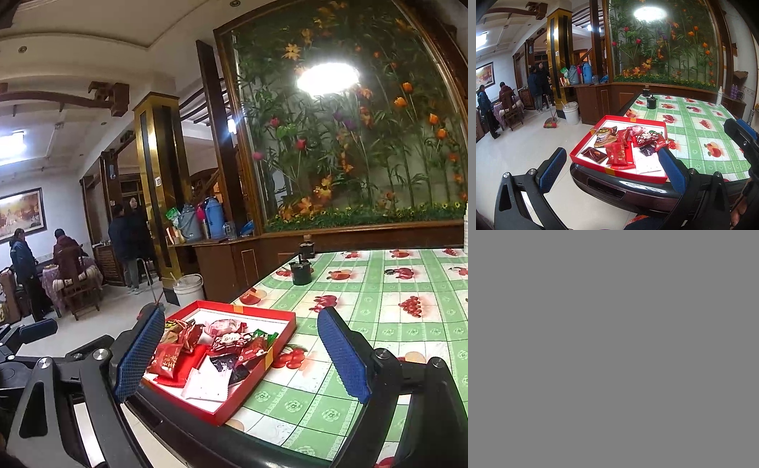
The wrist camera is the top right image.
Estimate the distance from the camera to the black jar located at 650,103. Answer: Approx. 23.8 inches
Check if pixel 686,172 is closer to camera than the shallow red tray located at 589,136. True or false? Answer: True
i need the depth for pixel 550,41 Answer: Approx. 64.9 inches
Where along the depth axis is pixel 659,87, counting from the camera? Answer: Approx. 54.1 inches
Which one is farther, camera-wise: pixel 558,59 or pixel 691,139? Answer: Pixel 558,59
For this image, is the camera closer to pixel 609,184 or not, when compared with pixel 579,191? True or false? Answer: True
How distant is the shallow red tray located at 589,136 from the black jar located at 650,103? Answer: Approx. 16.2 inches
